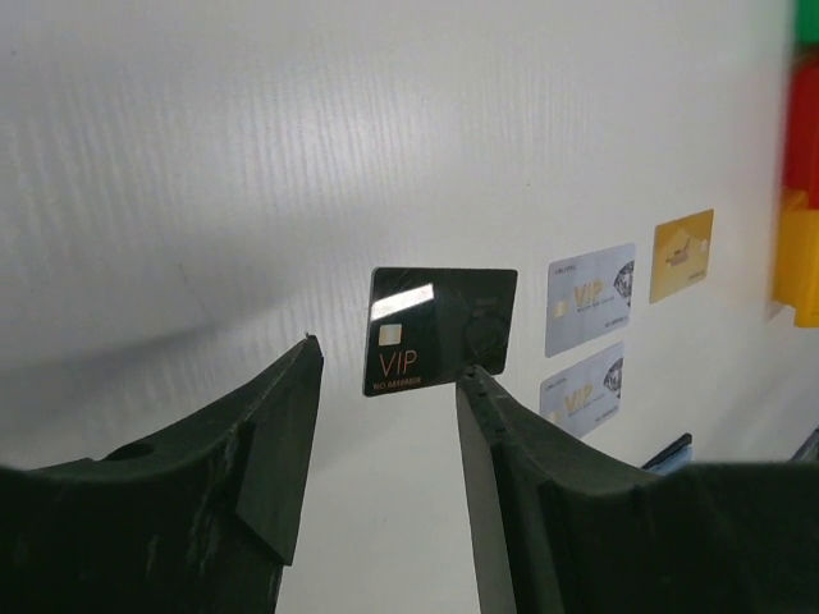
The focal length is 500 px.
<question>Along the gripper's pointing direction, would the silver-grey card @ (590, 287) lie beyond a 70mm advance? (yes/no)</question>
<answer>Yes.</answer>
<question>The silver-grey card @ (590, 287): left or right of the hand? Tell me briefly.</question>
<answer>Right, judging by the image.</answer>
